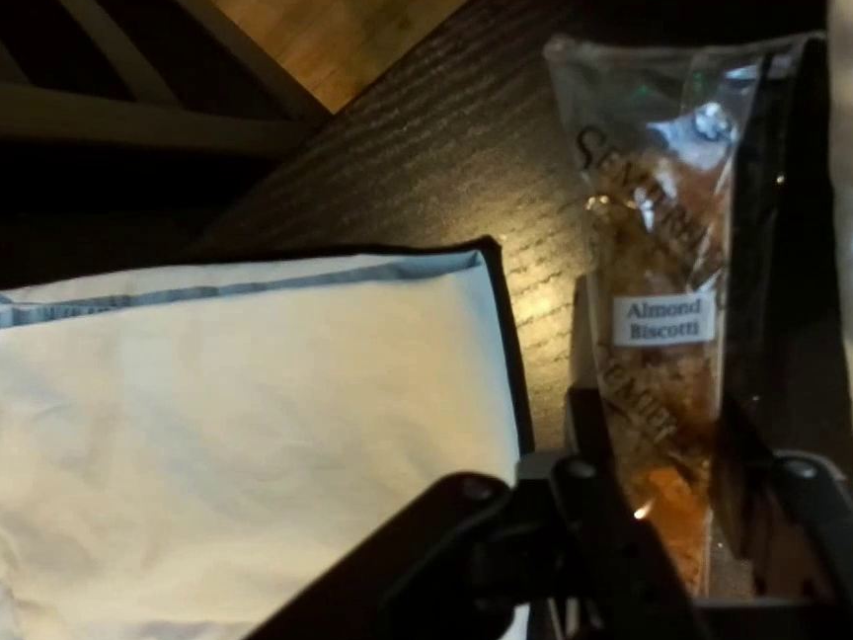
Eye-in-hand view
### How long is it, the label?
2.1 cm

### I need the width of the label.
1.0 cm

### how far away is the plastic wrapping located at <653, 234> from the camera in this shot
14.6 cm

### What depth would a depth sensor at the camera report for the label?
14.9 cm

